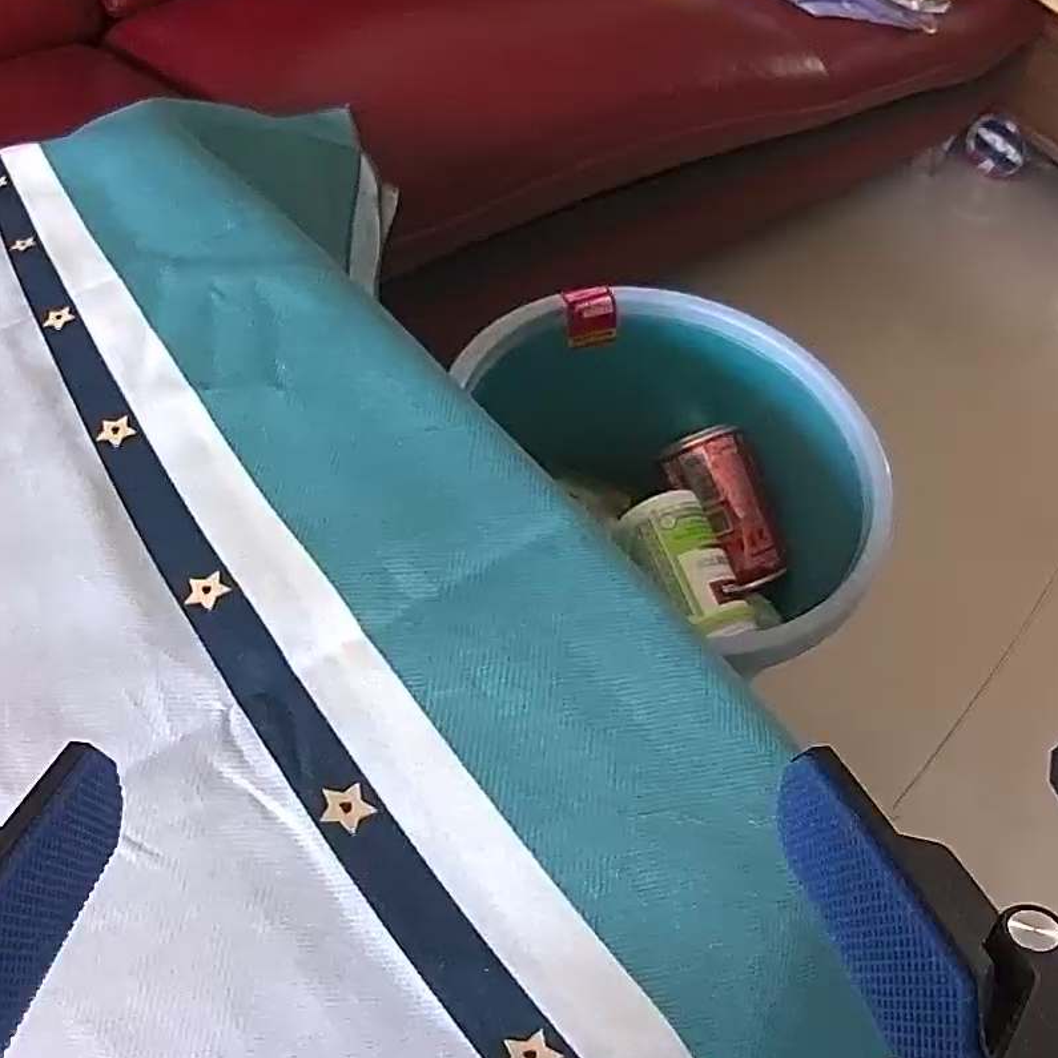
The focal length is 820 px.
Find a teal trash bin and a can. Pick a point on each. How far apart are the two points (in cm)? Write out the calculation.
Teal trash bin: at (684, 365), depth ≈ 46.4 cm
Can: at (715, 462), depth ≈ 45.0 cm
Difference in the image plane ≈ 6.0 cm
Depth difference = 46.4 - 45.0 = 1.4 cm
Straight-line distance = sqrt(difference in the image plane^2 + depth difference^2) = sqrt(6.0^2 + 1.4^2) = 6.2 cm
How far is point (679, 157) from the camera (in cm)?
77.6
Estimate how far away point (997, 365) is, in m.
1.063
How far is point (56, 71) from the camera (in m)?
0.731
